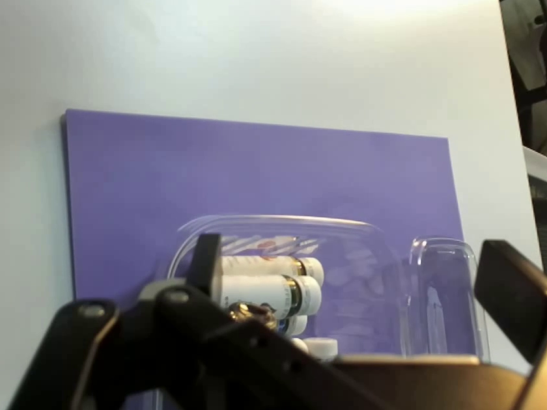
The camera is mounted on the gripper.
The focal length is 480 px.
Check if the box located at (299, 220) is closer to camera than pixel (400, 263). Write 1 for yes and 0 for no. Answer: 1
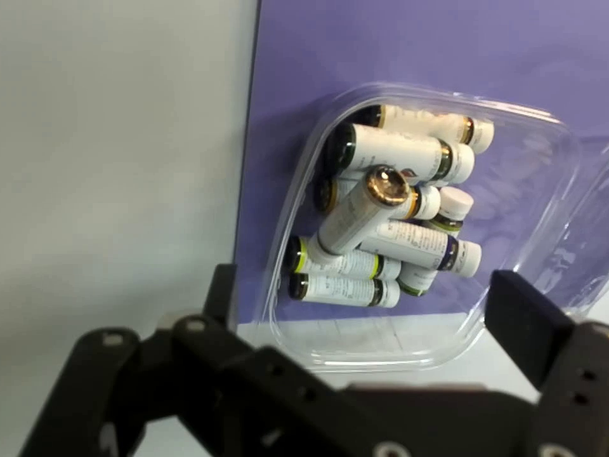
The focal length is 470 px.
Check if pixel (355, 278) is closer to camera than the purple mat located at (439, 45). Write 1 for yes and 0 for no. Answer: 0
